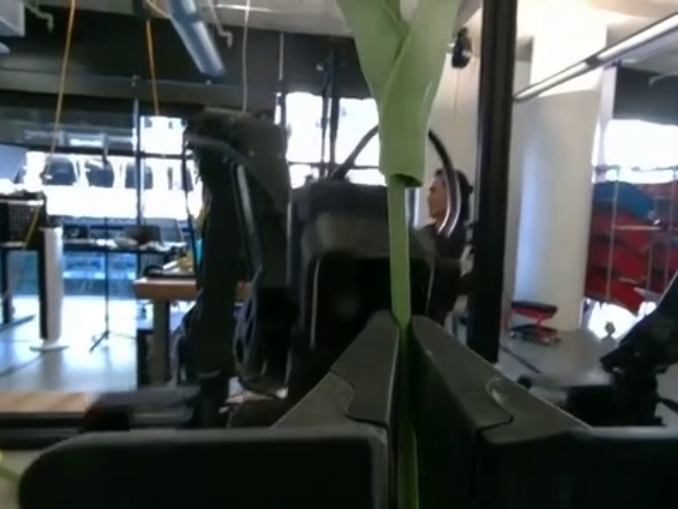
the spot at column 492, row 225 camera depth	54.7 centimeters
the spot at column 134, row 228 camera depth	385.9 centimeters
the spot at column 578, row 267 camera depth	386.1 centimeters
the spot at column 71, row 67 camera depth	403.2 centimeters
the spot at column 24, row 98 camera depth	400.3 centimeters
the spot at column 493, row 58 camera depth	54.9 centimeters
